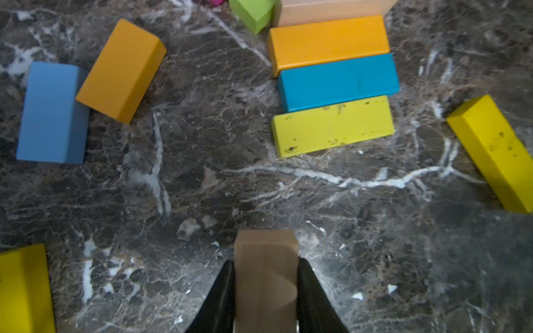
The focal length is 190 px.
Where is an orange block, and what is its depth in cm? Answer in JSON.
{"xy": [130, 58], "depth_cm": 12.5}
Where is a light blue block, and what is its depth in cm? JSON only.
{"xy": [52, 136], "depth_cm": 11.8}
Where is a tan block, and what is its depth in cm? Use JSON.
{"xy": [293, 12], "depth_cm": 12.9}
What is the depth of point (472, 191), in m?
0.159
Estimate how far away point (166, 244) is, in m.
0.133
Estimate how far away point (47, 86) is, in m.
0.119
